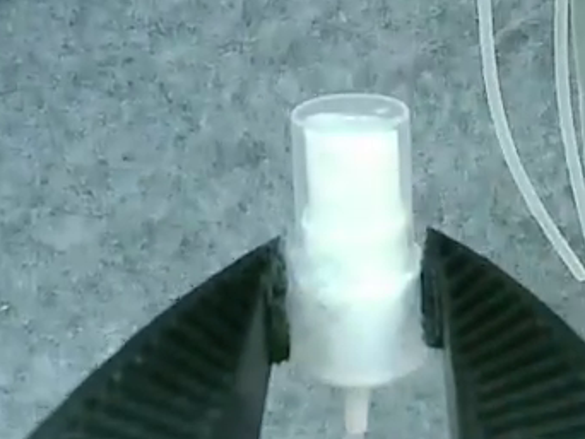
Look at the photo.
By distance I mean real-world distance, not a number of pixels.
pixel <218, 193> ↔ pixel <365, 147> distance: 0.090 metres
depth reading for pixel <337, 62>: 0.184 metres
closest between pixel <209, 12> and pixel <365, 147>: pixel <365, 147>
